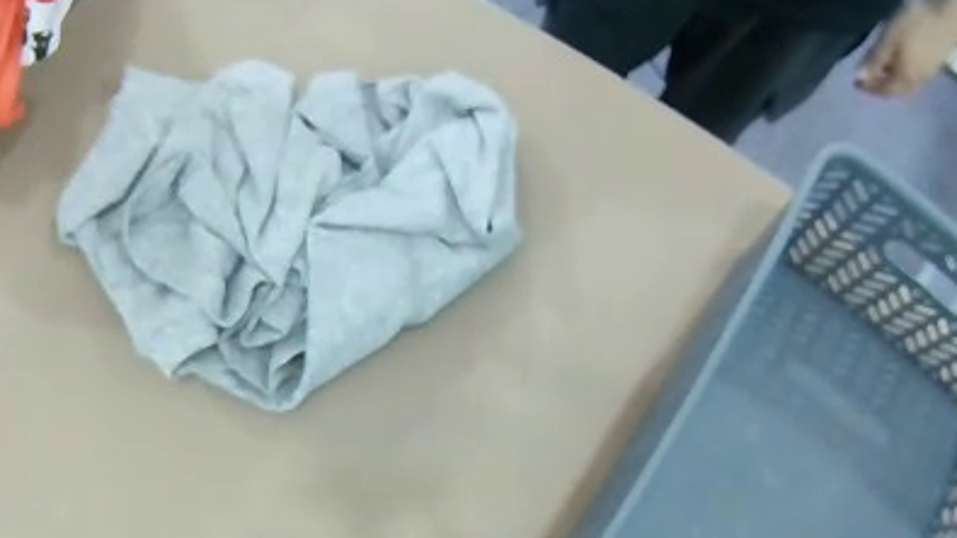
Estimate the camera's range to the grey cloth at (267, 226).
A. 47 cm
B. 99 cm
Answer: A.
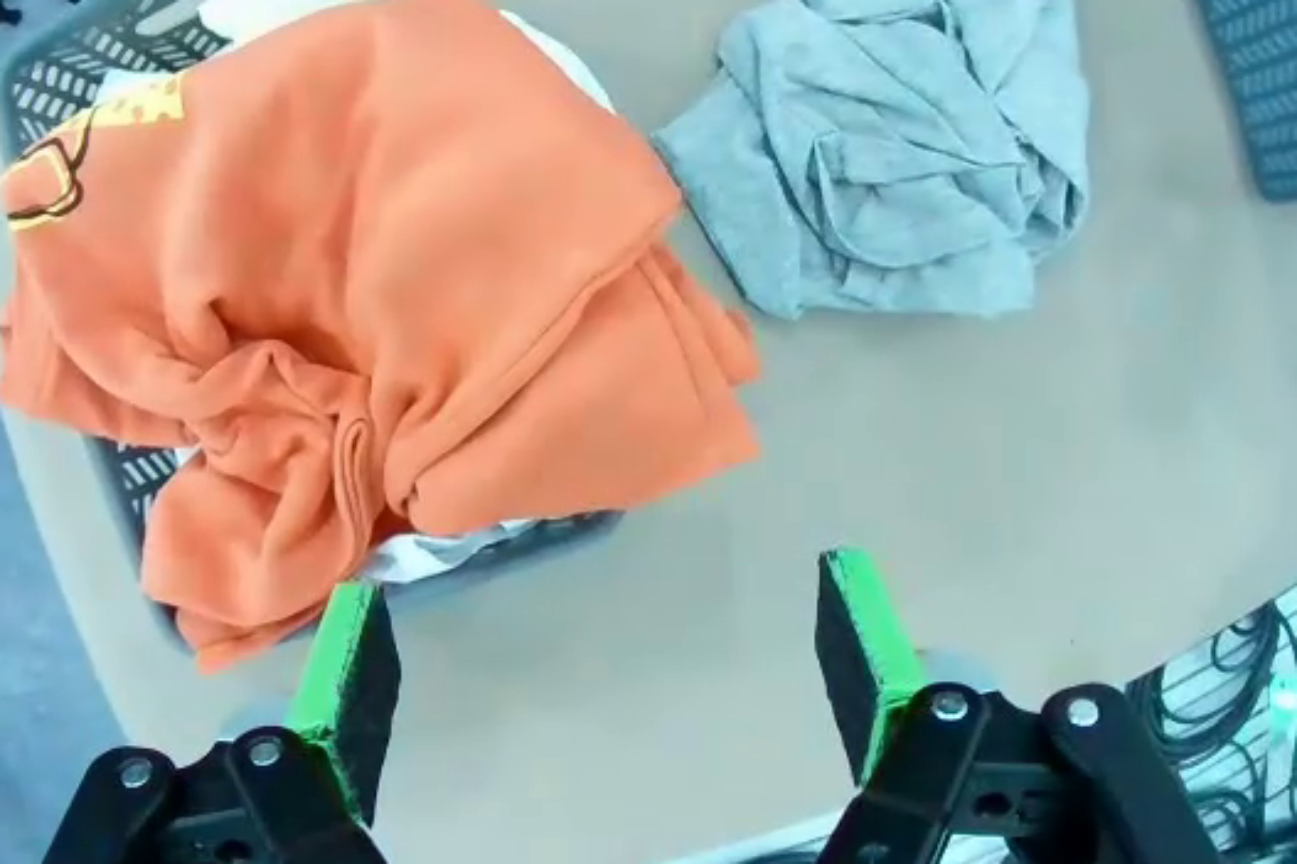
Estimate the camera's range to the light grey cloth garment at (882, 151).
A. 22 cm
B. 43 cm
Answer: B.
